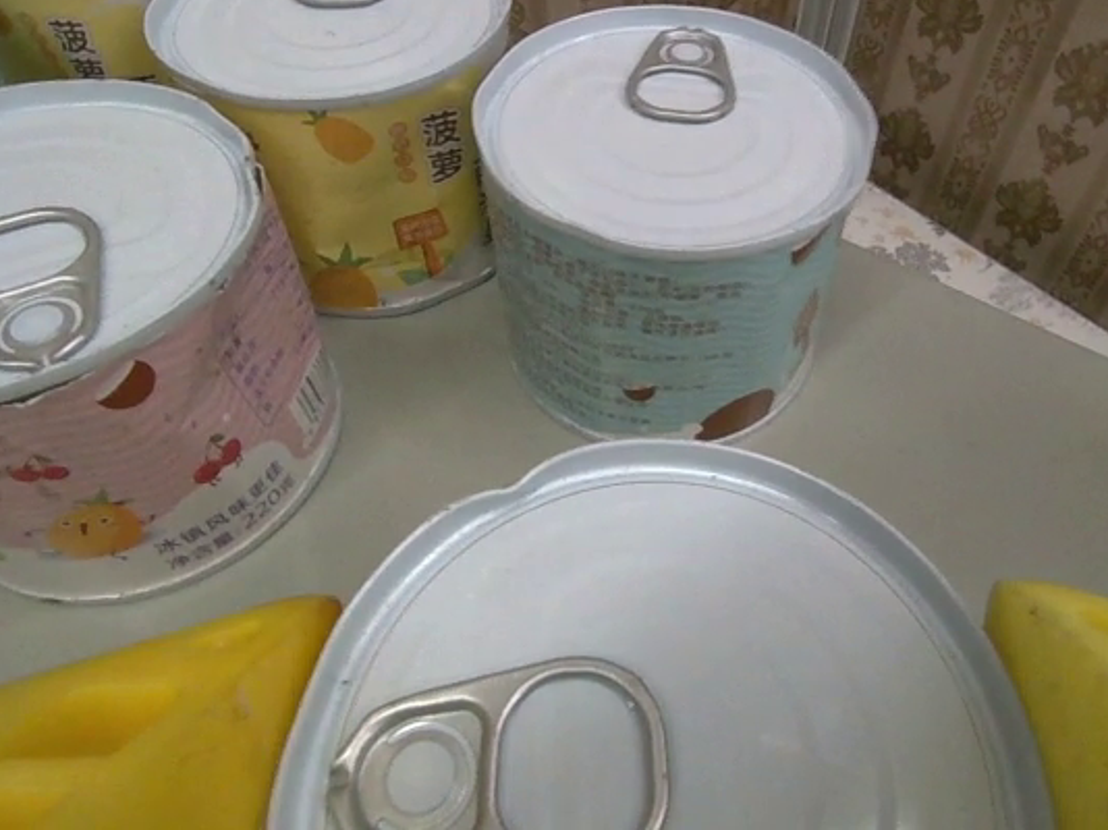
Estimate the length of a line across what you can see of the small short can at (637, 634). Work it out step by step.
True span ≈ 6.7 cm
Endpoints: (333, 634), (982, 634)
Apparent span = 982 − 333 = 649 px
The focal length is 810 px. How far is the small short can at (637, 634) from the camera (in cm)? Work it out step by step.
Distance = focal length × true span / apparent span = 810 × 6.7 / 649 = 8.4 cm
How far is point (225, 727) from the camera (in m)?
0.07
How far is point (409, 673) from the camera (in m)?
0.08
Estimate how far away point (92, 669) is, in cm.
7.3
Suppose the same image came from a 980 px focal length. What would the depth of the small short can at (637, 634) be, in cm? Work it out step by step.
Distance = focal length × true span / apparent span = 980 × 6.7 / 649 = 10.1 cm
